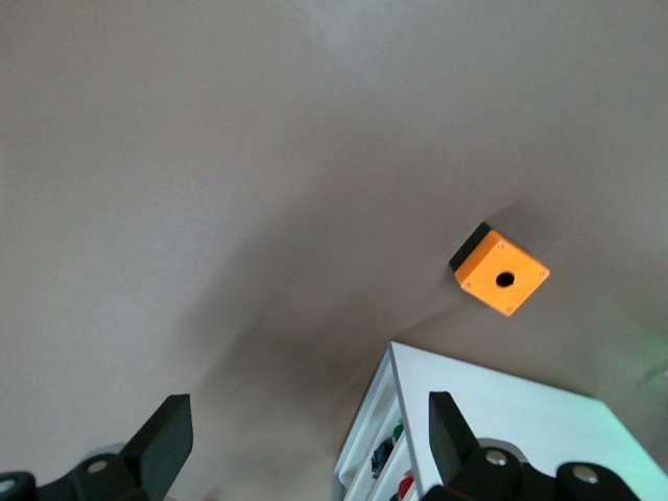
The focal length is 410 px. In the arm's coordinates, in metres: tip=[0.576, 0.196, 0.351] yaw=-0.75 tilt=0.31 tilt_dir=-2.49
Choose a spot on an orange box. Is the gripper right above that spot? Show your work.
Orange box: pixel (495, 270)
Where the gripper would land: (339, 181)
Gap right in the image: about 0.179 m
Gap up in the image: about -0.088 m
Image right, in the arm's axes = (cos(yaw), sin(yaw)) = (cos(-0.75), sin(-0.75)) = (0.732, -0.682)
Image up, in the arm's axes = (-sin(yaw), cos(yaw)) = (0.682, 0.732)
Move = gap right * image right + gap up * image up = 0.179 * (0.732, -0.682) + (-0.088) * (0.682, 0.732) = (0.071, -0.186) m
Target = tip + move = (0.576, 0.196) + (0.071, -0.186) = (0.647, 0.010) m
Distance to move = sqrt(0.071^2 + (-0.186)^2) = 0.199 m
Lined up (within 0.02 m)? 0.199 >= 0.02, so no
